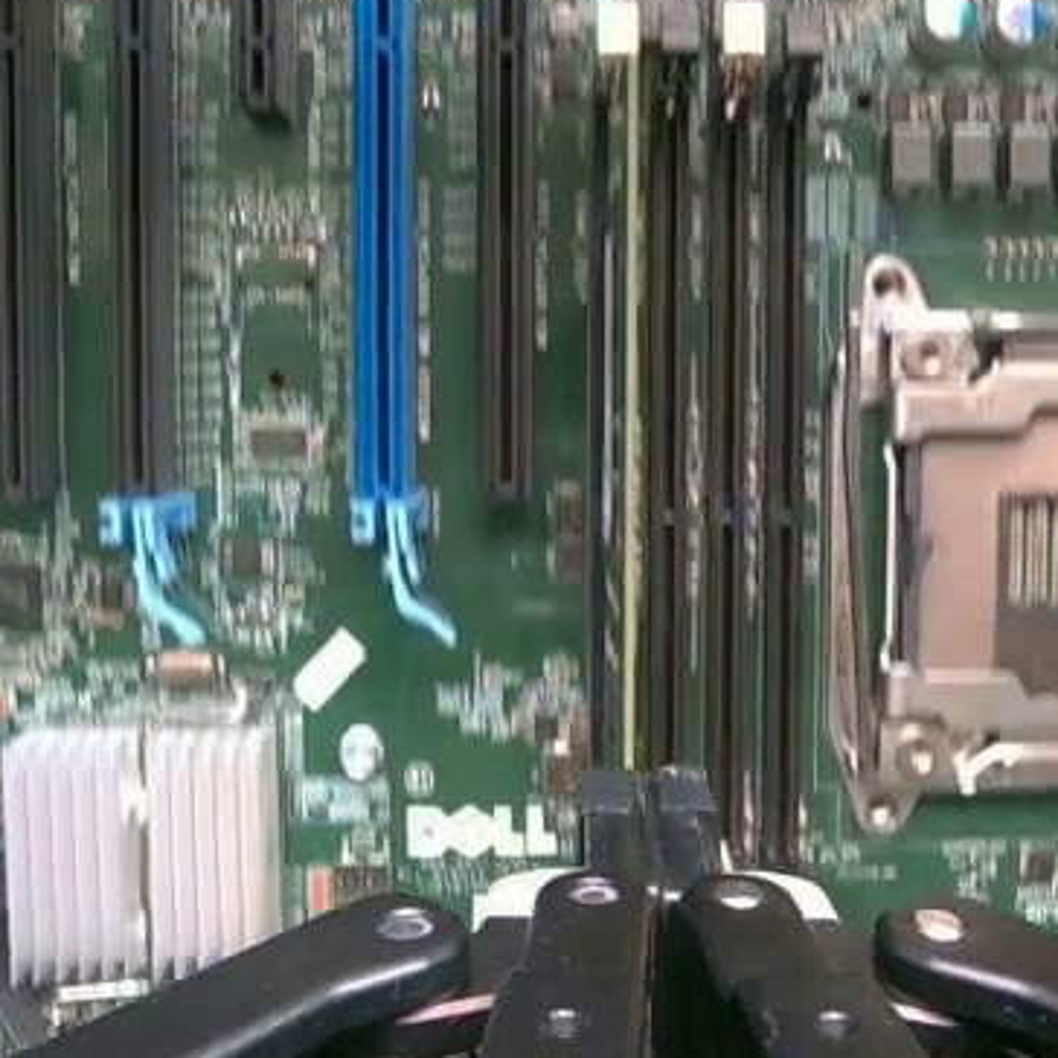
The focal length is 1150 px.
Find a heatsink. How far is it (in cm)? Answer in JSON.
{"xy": [138, 826], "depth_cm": 19.2}
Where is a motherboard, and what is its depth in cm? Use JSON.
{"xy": [629, 245], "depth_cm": 19.8}
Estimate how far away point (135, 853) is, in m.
0.192
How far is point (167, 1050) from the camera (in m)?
0.082
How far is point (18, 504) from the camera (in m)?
0.199
